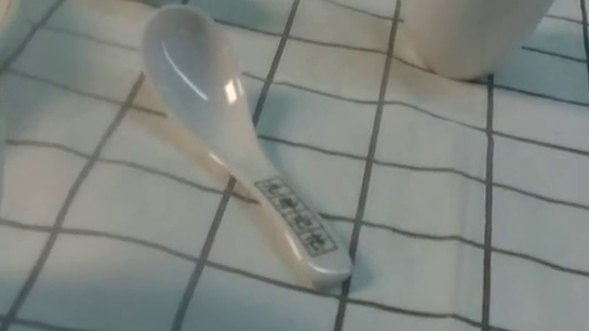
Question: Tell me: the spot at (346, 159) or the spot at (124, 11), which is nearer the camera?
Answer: The spot at (346, 159)

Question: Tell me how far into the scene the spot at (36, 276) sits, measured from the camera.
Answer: 30.6cm

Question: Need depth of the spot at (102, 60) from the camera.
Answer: 40.8cm

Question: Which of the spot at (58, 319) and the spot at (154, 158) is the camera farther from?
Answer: The spot at (154, 158)

